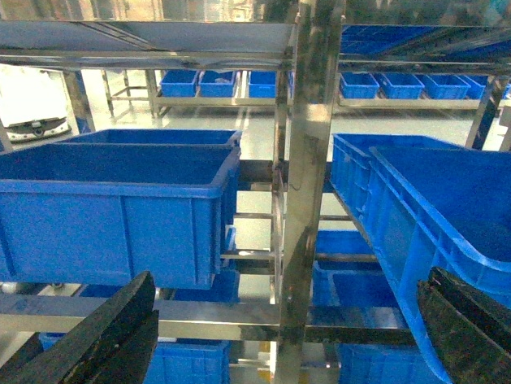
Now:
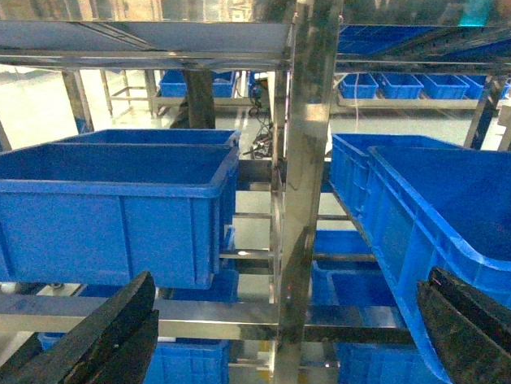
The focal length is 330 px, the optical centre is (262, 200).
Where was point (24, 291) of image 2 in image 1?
[25, 291]
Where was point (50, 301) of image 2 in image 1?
[51, 301]
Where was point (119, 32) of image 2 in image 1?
[121, 31]
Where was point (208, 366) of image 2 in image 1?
[209, 366]
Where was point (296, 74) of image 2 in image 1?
[298, 74]
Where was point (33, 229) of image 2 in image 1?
[34, 229]
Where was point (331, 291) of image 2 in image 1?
[332, 292]
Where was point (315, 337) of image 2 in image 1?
[316, 338]
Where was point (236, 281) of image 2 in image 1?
[236, 281]
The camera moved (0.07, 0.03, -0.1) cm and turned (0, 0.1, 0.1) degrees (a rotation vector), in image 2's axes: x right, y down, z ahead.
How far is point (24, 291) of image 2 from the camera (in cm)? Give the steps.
In image 1: (25, 291)
Lens distortion: small
Corrected for the turn = (25, 291) rotated by (0, -0.1, -0.1) degrees = (24, 292)
Shift in y = 292 − 291 = 1 px, too small to triangulate
Estimated depth ≈ 53.1 cm
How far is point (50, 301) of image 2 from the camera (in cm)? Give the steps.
In image 1: (51, 301)
Lens distortion: small
Corrected for the turn = (51, 301) rotated by (0, -0.1, -0.1) degrees = (50, 301)
Shift in x = 50 − 50 = 0 px, too small to triangulate
Estimated depth ≈ 49.5 cm
